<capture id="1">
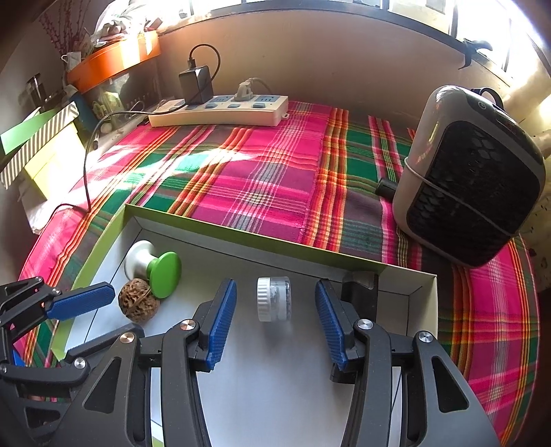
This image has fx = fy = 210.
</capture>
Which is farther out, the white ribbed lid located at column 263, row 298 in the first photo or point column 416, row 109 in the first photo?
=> point column 416, row 109 in the first photo
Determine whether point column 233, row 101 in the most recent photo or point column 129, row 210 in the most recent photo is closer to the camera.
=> point column 129, row 210 in the most recent photo
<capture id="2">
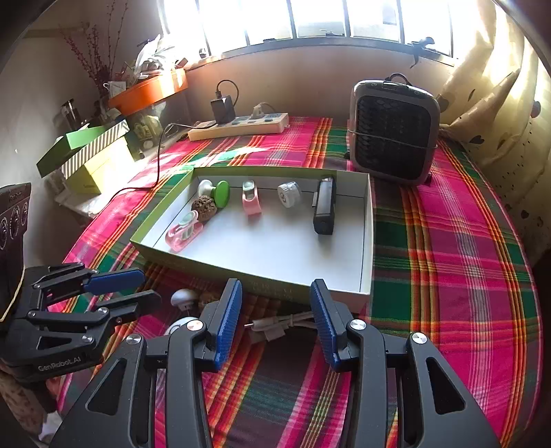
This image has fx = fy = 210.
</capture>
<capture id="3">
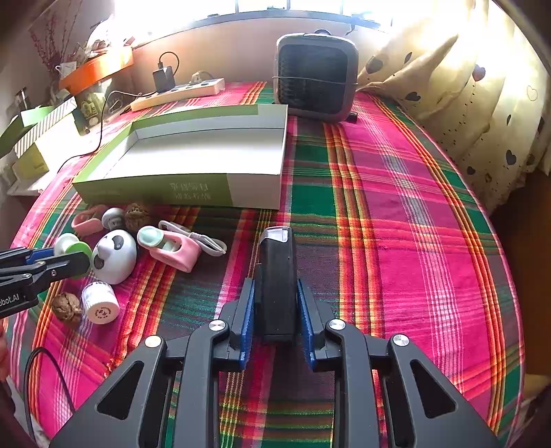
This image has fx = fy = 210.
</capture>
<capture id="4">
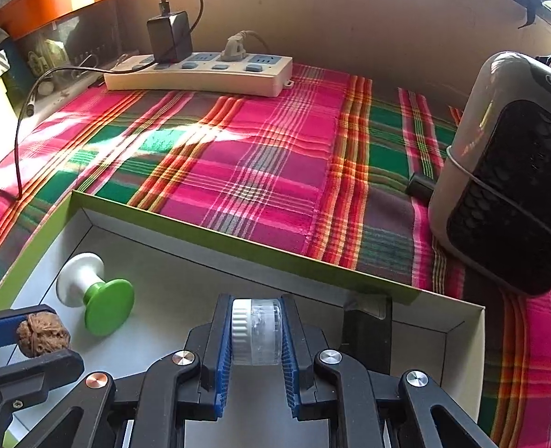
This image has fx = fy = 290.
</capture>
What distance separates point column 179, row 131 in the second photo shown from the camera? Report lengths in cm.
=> approx. 59.2 centimeters
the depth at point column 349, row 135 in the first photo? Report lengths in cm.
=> approx. 26.2 centimeters
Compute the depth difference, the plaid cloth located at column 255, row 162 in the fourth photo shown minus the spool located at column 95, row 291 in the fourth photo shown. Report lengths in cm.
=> approx. 9.8 centimeters
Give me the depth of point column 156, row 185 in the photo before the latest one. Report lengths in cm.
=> approx. 15.4 centimeters
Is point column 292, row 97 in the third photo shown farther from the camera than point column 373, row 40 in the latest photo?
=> no
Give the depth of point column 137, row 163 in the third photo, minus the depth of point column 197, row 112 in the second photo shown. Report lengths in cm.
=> -39.1 centimeters
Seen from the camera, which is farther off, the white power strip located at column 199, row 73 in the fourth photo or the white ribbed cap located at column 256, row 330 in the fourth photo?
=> the white power strip
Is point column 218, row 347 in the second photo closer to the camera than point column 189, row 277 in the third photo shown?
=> yes
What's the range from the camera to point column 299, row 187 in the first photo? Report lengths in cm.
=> approx. 19.8 centimeters
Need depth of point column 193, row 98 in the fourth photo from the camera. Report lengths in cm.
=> approx. 28.3 centimeters
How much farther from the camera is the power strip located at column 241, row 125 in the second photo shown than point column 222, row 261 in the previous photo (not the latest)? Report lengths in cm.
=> 28.6 centimeters
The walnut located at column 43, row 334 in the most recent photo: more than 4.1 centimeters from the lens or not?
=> yes
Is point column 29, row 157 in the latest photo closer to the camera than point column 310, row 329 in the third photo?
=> no
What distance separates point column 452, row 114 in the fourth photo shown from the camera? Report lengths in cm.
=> approx. 29.6 centimeters
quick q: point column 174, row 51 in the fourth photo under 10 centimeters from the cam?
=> no
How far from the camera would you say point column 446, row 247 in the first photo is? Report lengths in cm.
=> approx. 12.8 centimeters
